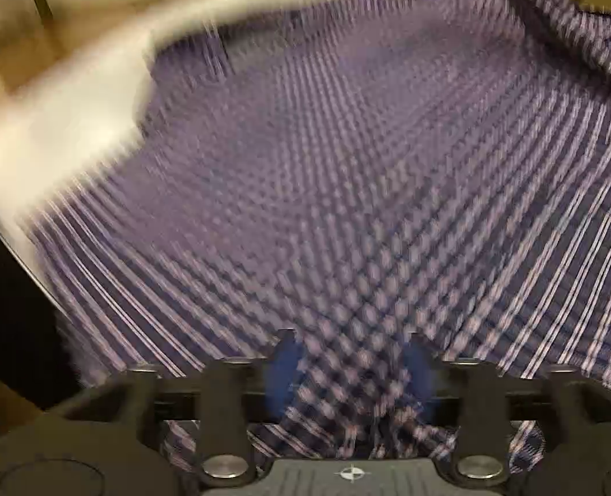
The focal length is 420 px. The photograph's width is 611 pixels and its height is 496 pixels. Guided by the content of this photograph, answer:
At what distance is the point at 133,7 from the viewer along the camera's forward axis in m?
2.814

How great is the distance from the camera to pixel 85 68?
2.033ft

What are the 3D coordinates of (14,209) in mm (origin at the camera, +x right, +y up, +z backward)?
(-301, 37, -372)

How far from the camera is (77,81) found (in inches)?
22.96

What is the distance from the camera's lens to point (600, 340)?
180mm

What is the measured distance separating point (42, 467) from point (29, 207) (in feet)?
1.310

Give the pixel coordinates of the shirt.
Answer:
(358, 154)

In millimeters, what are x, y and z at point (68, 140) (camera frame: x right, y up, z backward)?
(-282, 124, -447)

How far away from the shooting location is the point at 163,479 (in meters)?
0.055

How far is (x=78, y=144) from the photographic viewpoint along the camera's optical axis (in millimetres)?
432

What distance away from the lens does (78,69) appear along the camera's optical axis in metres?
0.630

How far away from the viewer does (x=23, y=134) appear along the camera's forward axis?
0.497 meters

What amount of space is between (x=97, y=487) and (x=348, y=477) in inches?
1.49
